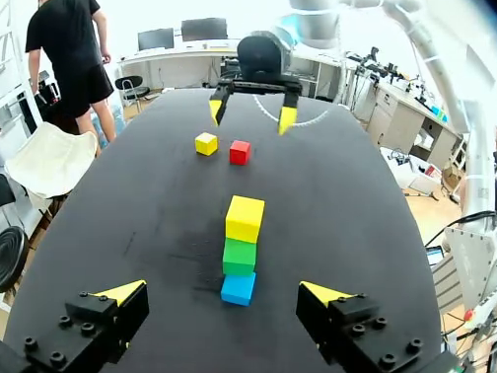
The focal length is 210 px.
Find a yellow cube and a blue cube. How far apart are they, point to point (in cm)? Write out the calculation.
Yellow cube: pixel (244, 218), depth ≈ 18.2 cm
Blue cube: pixel (237, 290), depth ≈ 19.7 cm
Offset across the image ≈ 7.4 cm
Depth offset = 19.7 − 18.2 = 1.5 cm
Total distance = √(offset across the image² + depth offset²) = √(7.4² + 1.5²) = 7.6 cm
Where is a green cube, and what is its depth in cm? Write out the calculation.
Position in the image: (239, 254)
Edges: (223, 256), (255, 258)
Size in pixels = √((255 − 223)² + (258 − 256)²) = 32 px
True size ≈ 3.1 cm
Depth = focal length × true size / size in pixels = 210 × 3.1 / 32 = 20.3 cm
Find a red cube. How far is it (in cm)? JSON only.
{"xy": [242, 149], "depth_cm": 35.1}
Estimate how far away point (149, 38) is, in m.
2.181
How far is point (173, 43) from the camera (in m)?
2.239
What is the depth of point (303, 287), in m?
0.099
